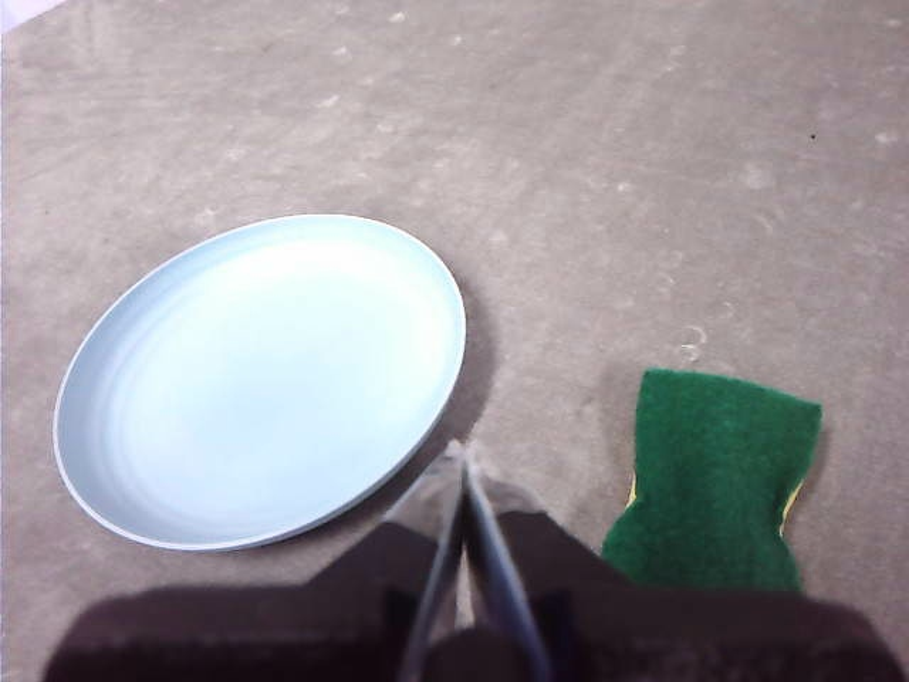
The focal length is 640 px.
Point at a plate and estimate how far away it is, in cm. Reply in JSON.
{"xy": [266, 372], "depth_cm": 32.7}
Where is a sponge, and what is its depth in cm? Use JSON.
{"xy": [713, 482], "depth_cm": 23.2}
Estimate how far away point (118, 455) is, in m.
0.298
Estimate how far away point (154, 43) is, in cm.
61.9
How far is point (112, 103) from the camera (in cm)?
54.9
